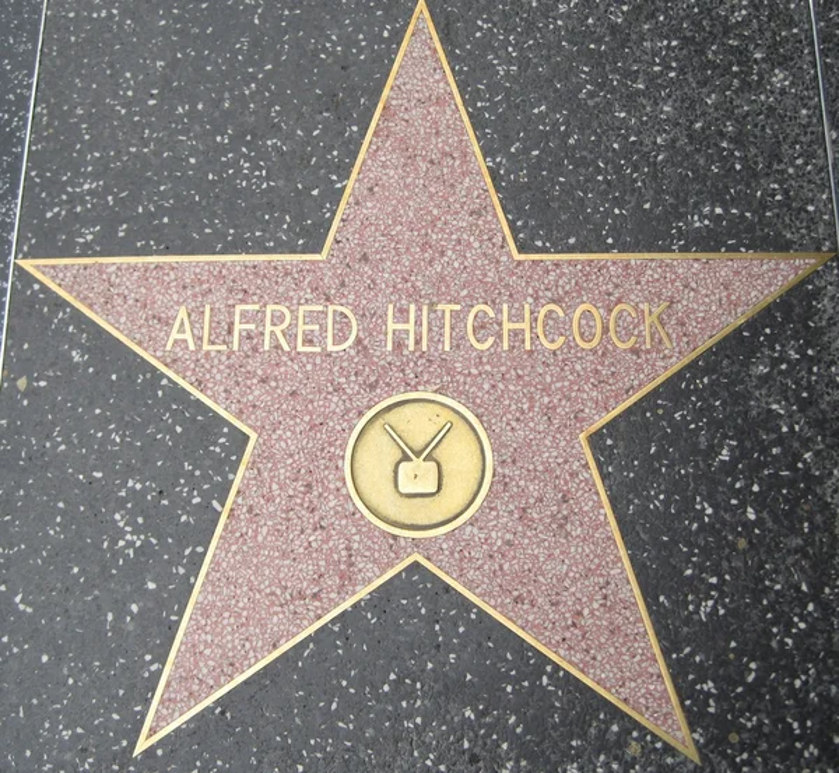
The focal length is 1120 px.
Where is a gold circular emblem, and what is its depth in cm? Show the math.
Position in the image: (418, 464)
Edges: (347, 480), (491, 449)
Apparent size = √((491 − 347)² + (480 − 449)²) = 147 px
Physical size ≈ 15.5 cm
Depth = focal length × physical size ÷ apparent size = 1120 × 15.5 ÷ 147 = 118.1 cm
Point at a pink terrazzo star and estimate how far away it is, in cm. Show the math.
Position in the image: (509, 393)
Edges: (45, 264), (688, 734)
Apparent size = √((688 − 45)² + (734 − 264)²) = 796 px
Physical size ≈ 84.8 cm
Depth = focal length × physical size ÷ apparent size = 1120 × 84.8 ÷ 796 = 119.3 cm
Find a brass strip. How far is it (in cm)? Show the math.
Position in the image: (167, 259)
Edges: (18, 262), (320, 256)
Apparent size = √((320 − 18)² + (262 − 256)²) = 302 px
Physical size ≈ 33.3 cm
Depth = focal length × physical size ÷ apparent size = 1120 × 33.3 ÷ 302 = 123.5 cm
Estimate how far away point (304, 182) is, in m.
1.249
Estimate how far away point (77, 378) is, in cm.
122.7
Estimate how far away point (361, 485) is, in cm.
118.0
